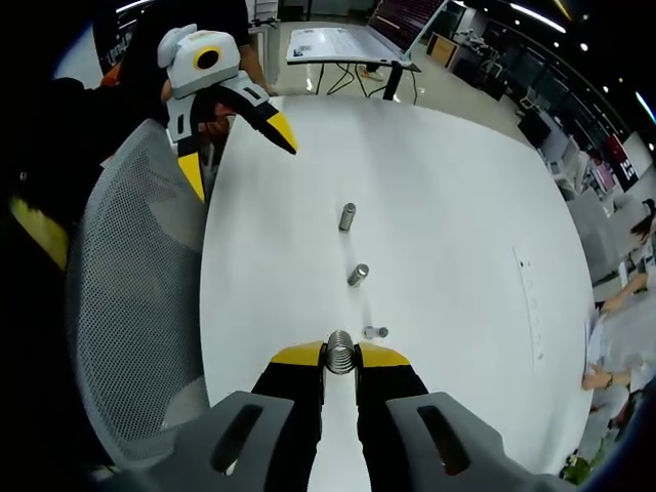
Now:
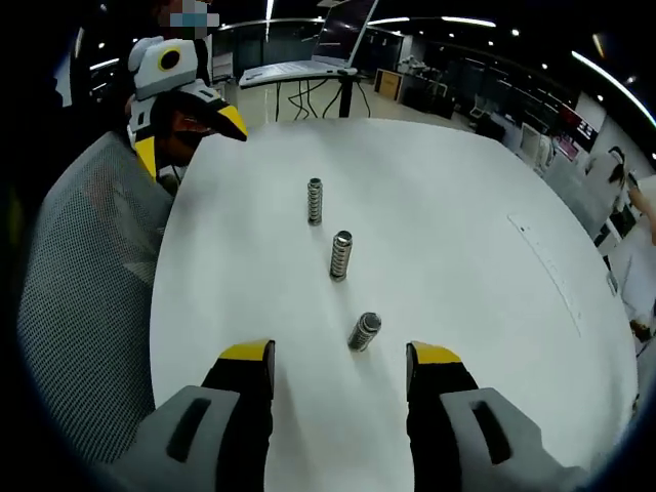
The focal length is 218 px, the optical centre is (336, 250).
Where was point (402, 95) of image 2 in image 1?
[454, 65]
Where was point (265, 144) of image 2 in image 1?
[307, 126]
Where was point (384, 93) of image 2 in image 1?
[436, 58]
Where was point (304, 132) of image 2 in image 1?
[347, 116]
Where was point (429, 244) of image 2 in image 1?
[432, 266]
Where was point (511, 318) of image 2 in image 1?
[476, 344]
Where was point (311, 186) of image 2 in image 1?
[346, 210]
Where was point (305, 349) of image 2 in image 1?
[320, 335]
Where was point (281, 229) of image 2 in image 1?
[314, 231]
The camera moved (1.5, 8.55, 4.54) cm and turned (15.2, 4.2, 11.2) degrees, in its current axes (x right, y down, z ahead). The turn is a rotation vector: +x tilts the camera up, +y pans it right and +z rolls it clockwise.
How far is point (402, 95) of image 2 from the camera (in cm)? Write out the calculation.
In image 1: (454, 65)
Lens distortion: too large to triangulate
Estimated depth ≈ 348.1 cm
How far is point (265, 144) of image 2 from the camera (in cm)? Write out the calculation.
In image 1: (307, 126)
Lens distortion: too large to triangulate
Estimated depth ≈ 39.2 cm
